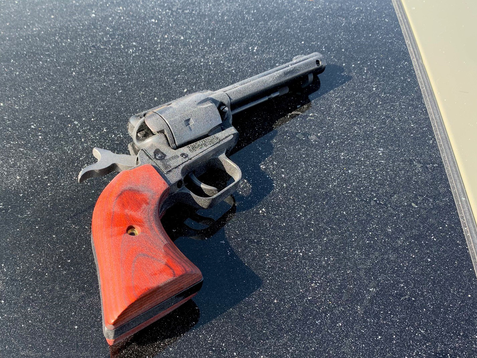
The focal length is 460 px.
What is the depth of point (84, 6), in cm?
47.2
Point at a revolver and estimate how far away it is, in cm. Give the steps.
Pixel: (166, 184)
Edge pixels: (103, 334), (296, 57)
Apparent size = √((296 - 103)² + (334 - 57)²) = 338 px
Physical size ≈ 22.2 cm
Distance from the camera = focal length · physical size / apparent size = 460 · 22.2 / 338 = 30.2 cm
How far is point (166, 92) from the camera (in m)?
0.400
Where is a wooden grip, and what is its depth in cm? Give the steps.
Pixel: (137, 255)
Edge pixels: (130, 170), (143, 326)
Apparent size = √((143 - 130)² + (326 - 170)²) = 157 px
Physical size ≈ 9.1 cm
Distance from the camera = focal length · physical size / apparent size = 460 · 9.1 / 157 = 26.7 cm
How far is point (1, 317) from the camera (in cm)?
28.7
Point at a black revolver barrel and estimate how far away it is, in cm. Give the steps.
Pixel: (273, 81)
Edge pixels: (230, 100), (322, 59)
Apparent size = √((322 - 230)² + (100 - 59)²) = 101 px
Physical size ≈ 8.4 cm
Distance from the camera = focal length · physical size / apparent size = 460 · 8.4 / 101 = 38.3 cm
